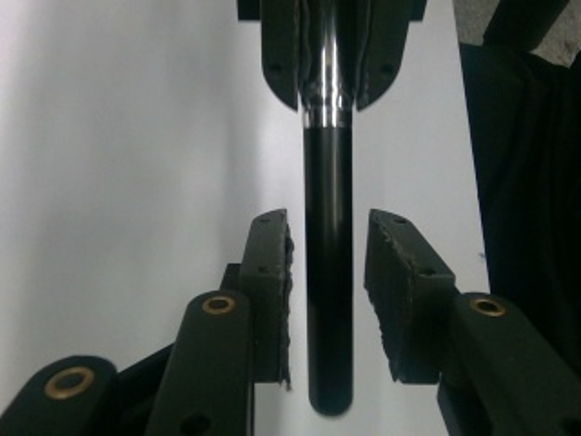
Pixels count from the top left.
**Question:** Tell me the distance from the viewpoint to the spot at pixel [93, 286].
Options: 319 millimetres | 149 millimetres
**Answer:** 149 millimetres

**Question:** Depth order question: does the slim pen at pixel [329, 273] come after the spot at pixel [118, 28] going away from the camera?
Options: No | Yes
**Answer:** No

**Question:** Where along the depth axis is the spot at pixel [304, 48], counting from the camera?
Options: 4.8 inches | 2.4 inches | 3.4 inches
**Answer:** 3.4 inches

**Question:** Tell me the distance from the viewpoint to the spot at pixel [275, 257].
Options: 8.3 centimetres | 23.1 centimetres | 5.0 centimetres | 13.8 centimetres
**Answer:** 8.3 centimetres

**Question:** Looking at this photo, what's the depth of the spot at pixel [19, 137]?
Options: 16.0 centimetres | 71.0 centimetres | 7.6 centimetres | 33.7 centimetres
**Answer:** 16.0 centimetres

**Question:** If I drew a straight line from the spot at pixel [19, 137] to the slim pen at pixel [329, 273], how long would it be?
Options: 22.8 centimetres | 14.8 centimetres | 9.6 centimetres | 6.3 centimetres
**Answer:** 14.8 centimetres

